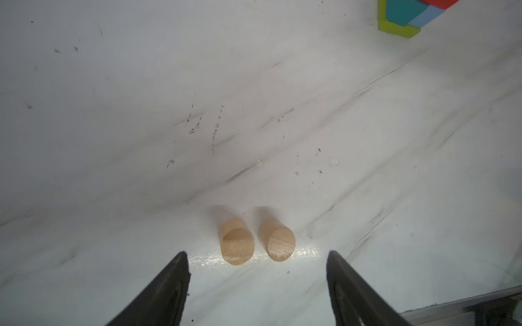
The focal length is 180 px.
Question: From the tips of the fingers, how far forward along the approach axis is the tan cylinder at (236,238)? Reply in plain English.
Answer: 2 inches or so.

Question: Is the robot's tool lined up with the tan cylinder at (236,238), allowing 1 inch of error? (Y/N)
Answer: N

